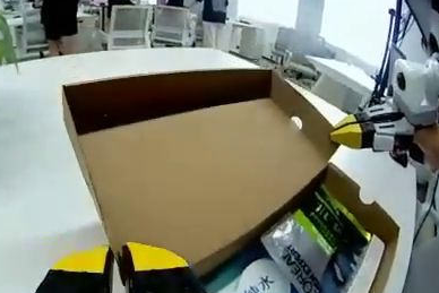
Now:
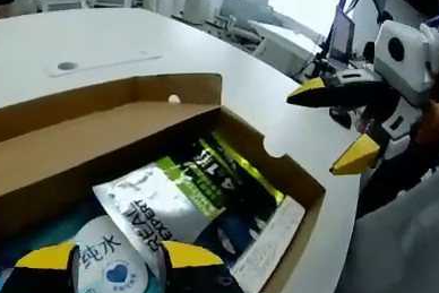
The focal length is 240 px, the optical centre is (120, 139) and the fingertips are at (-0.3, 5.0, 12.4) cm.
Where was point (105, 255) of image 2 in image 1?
[264, 291]
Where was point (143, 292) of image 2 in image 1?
out of view
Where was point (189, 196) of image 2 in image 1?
[316, 239]
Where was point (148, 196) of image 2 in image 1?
[294, 241]
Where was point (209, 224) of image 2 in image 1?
[329, 260]
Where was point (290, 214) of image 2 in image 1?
[375, 250]
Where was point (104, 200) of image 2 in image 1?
[269, 247]
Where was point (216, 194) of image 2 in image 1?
[330, 236]
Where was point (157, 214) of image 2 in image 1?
[301, 255]
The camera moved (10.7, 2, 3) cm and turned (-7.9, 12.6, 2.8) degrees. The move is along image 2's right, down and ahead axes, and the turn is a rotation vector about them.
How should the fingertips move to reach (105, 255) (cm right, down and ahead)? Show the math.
In image 1: (264, 291)
Lens distortion: too large to triangulate
Depth ≈ 16.4 cm
Right of the camera ≈ -1.1 cm
Down from the camera ≈ 8.6 cm
From the fingertips = (right, down, depth) - fingertips = (-1.1, 8.6, 16.4) - (-0.3, 5.0, 12.4) = (-0.8, 3.6, 4.0) cm
Would closing now pinch that exact spot? no
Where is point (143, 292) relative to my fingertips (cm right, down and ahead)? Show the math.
In image 1: out of view, so can't triangulate
Depth ≈ 14.6 cm
Right of the camera ≈ 1.6 cm
Down from the camera ≈ 11.0 cm
From the fingertips = (right, down, depth) - fingertips = (1.6, 11.0, 14.6) - (-0.3, 5.0, 12.4) = (1.9, 6.0, 2.2) cm
Would closing now pinch that exact spot? no
